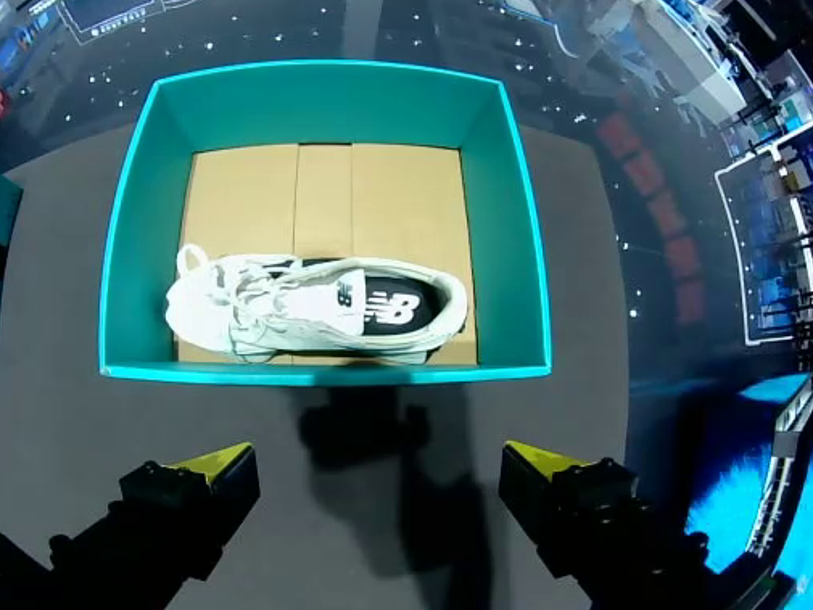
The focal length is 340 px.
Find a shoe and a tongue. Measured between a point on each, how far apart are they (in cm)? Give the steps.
Shoe: pixel (245, 306), depth ≈ 26.7 cm
Tongue: pixel (334, 303), depth ≈ 27.0 cm
Offset across the image ≈ 7.4 cm
Depth offset = 27.0 - 26.7 = 0.3 cm
Distance = sqrt(offset across the image^2 + depth offset^2) = sqrt(7.4^2 + 0.3^2) = 7.4 cm
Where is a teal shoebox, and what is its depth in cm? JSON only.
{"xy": [280, 102], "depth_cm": 30.1}
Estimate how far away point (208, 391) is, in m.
0.346
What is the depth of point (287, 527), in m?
0.341
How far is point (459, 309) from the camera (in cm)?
25.7
